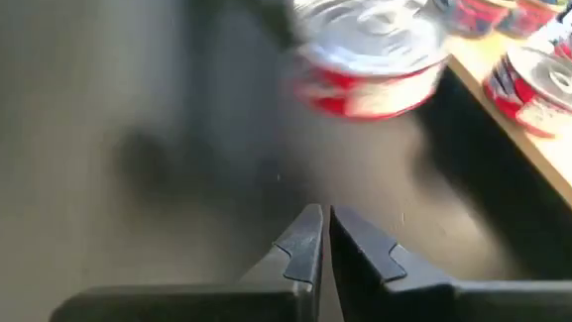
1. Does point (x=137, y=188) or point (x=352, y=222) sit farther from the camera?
point (x=137, y=188)
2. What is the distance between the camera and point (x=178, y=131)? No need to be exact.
~223 mm
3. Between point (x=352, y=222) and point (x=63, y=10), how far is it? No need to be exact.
~304 mm
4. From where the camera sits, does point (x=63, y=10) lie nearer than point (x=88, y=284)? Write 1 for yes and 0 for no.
0
